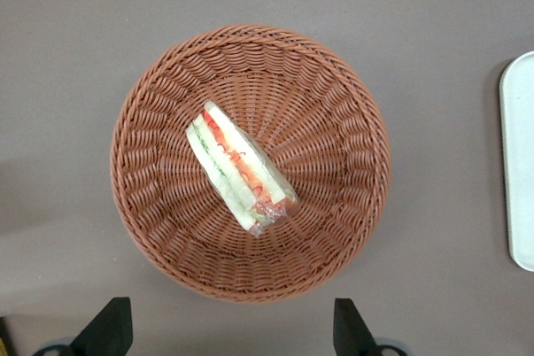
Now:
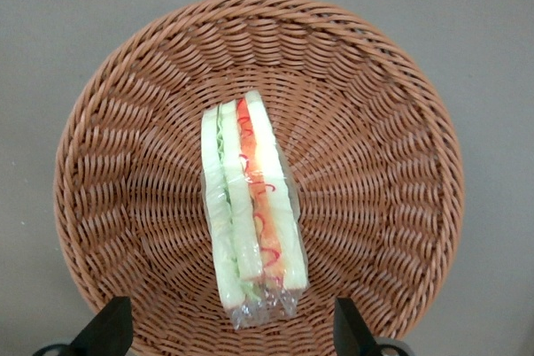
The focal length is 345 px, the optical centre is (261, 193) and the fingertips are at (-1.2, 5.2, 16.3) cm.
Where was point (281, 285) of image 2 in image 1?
[271, 202]
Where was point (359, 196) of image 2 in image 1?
[321, 152]
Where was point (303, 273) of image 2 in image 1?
[280, 191]
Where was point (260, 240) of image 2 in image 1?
[249, 185]
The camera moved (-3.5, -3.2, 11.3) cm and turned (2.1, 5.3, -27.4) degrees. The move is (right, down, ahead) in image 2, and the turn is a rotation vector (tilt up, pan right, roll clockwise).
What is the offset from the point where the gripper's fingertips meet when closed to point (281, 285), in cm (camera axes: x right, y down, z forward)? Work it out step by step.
Match in image 1: (271, 202)
Lens distortion: small
With the camera's turn undone = (271, 202) rotated by (-2.1, -5.3, 27.4) degrees = (232, 210)
Disparity in y = 210 - 285 = -75 px
Pixels from centre = 210 - 193 = 17 px
Depth = (focal length × move down - pixels from centre × move ahead) / disparity = (345 × (-3.2) - 17 × 11.3) / (-75) = (-1104 - 192.1) / (-75) = -1296.1 / (-75) = 17.3 cm
Right of the camera = (x - centre x) × depth / focal length = (281 - 261) × 17.3 / 345 = 1.0 cm
Down from the camera = (y - centre y) × depth / focal length = (285 - 193) × 17.3 / 345 = 4.6 cm
From the fingertips = (right, down, depth) - fingertips = (1.0, 4.6, 17.3) - (-1.2, 5.2, 16.3) = (2.2, -0.6, 1.0) cm
Between the fingers? maybe
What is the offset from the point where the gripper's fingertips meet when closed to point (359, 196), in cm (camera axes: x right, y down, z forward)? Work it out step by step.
Match in image 1: (321, 152)
Lens distortion: small
With the camera's turn undone = (321, 152) rotated by (-2.1, -5.3, 27.4) degrees = (299, 189)
Disparity in x = 299 - 359 = -60 px
Pixels from centre = 299 - 261 = 38 px
Depth = (focal length × move right - pixels from centre × move ahead) / disparity = (345 × (-3.5) - 38 × 11.3) / (-60) = (-1207.5 - 429.4) / (-60) = -1636.9 / (-60) = 27.3 cm
Right of the camera = (x - centre x) × depth / focal length = (359 - 261) × 27.3 / 345 = 7.8 cm
Down from the camera = (y - centre y) × depth / focal length = (196 - 193) × 27.3 / 345 = 0.2 cm
From the fingertips = (right, down, depth) - fingertips = (7.8, 0.2, 27.3) - (-1.2, 5.2, 16.3) = (9.0, -5.0, 11.0) cm
Between the fingers? no
